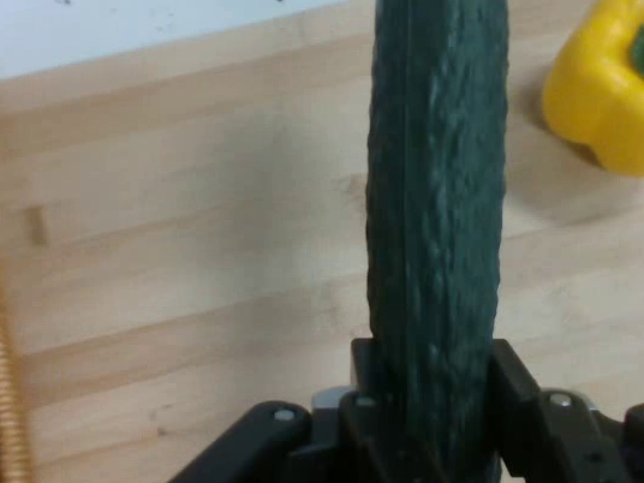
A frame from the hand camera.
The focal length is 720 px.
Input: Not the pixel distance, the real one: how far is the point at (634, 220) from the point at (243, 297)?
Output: ~18.4 cm.
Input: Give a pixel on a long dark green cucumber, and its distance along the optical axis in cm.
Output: (437, 201), 15.0 cm
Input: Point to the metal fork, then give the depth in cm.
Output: Not in frame.
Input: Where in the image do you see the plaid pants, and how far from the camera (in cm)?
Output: No plaid pants visible.
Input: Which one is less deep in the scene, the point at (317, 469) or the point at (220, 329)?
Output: The point at (317, 469).
